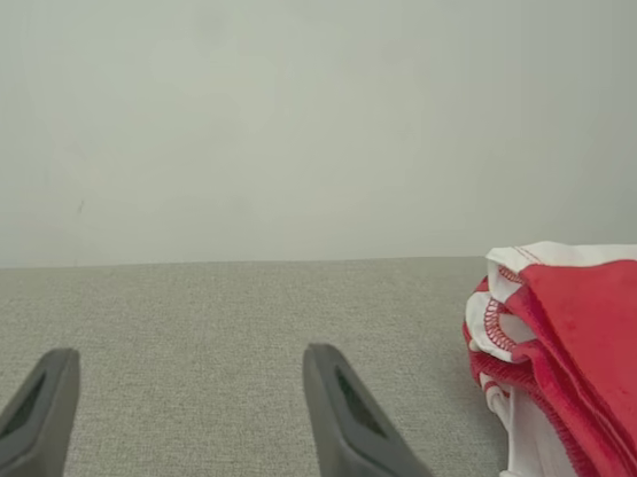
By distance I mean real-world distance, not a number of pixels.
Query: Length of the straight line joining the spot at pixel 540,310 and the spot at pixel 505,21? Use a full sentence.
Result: Measured point to point, the spot at pixel 540,310 and the spot at pixel 505,21 are 17.8 inches apart.
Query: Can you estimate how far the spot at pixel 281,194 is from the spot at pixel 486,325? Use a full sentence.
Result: The real-world distance between the spot at pixel 486,325 and the spot at pixel 281,194 is approximately 15.9 inches.
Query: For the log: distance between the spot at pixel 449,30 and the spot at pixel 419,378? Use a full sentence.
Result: The direct distance between the spot at pixel 449,30 and the spot at pixel 419,378 works out to 16.2 inches.
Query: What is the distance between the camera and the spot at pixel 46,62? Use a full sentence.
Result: The distance from the camera to the spot at pixel 46,62 is 21.6 inches.
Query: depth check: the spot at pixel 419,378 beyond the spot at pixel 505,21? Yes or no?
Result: no
